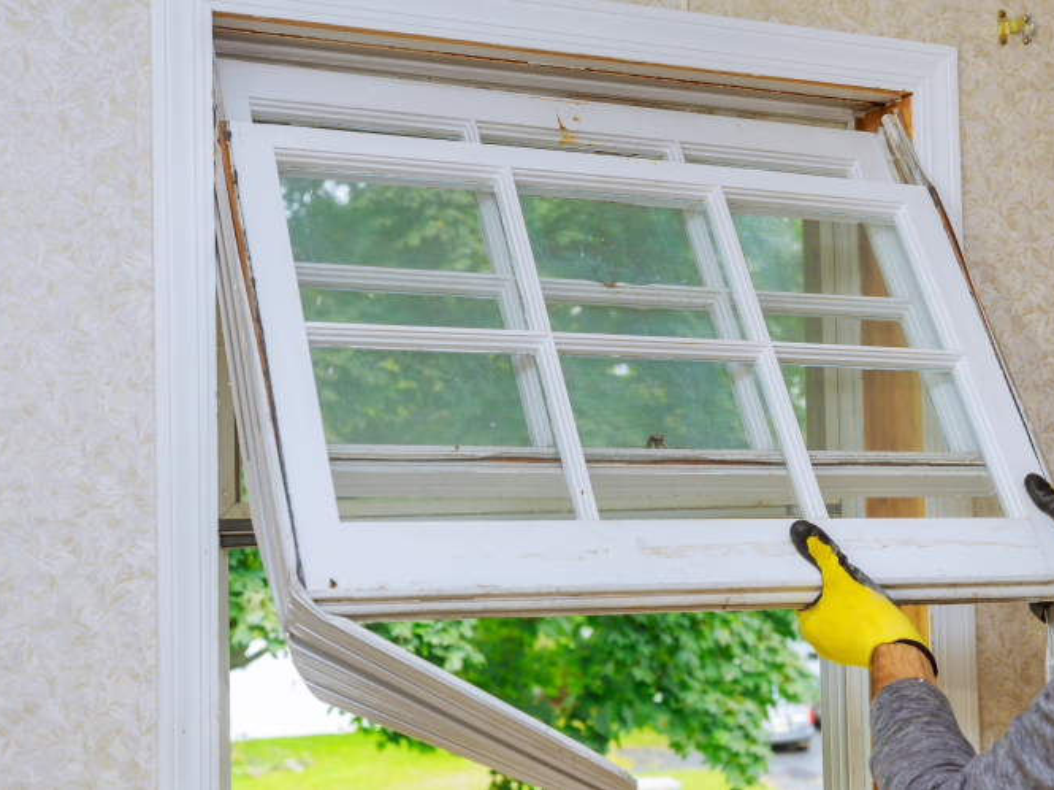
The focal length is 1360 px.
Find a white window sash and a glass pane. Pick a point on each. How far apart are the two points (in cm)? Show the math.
White window sash: pixel (631, 549), depth: about 128.1 cm
Glass pane: pixel (438, 437), depth: about 136.9 cm
Difference in the image plane: about 22.0 cm
Depth difference = 136.9 - 128.1 = 8.8 cm
Distance = sqrt(difference in the image plane^2 + depth difference^2) = sqrt(22.0^2 + 8.8^2) = 23.7 cm
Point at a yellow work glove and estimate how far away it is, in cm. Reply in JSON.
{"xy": [848, 606], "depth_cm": 127.1}
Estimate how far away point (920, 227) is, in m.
1.592
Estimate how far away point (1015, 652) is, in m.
1.672
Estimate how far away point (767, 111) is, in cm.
171.5
